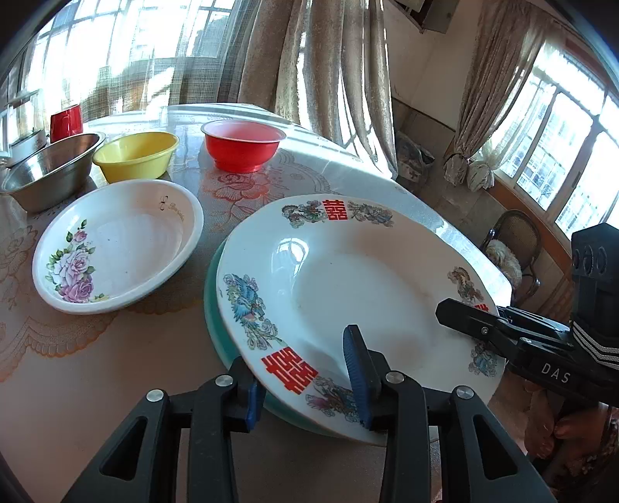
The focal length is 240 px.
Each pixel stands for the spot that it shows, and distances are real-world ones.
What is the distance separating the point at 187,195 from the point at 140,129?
0.386 metres

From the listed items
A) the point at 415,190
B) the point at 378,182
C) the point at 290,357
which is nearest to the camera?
the point at 290,357

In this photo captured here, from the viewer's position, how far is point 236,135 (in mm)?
304

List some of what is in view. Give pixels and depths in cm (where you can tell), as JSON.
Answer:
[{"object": "red bowl", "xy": [244, 143], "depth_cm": 23.8}, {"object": "steel bowl", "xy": [50, 170]}, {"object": "red cup", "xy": [66, 122]}, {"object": "chair", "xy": [514, 247]}, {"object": "white rose-pattern dish", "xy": [115, 243], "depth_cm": 14.8}, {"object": "yellow bowl", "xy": [135, 154], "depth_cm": 23.4}]

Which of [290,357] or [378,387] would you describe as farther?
[290,357]

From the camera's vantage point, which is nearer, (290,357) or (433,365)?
(290,357)

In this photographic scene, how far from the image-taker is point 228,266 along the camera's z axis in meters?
0.121

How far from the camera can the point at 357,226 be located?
201 mm

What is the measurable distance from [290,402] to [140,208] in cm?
21.0

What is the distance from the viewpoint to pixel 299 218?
0.180 m

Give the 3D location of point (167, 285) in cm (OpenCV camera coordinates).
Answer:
(-9.8, 1.1, 14.6)

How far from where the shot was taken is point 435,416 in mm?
62

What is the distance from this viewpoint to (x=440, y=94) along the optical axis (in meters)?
1.430

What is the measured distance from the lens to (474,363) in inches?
4.63

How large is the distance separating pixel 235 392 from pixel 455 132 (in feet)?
7.500

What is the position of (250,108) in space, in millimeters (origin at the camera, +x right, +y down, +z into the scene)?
(-194, -547, 652)

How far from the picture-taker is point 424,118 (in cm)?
165.8

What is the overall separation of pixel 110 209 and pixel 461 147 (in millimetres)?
2092
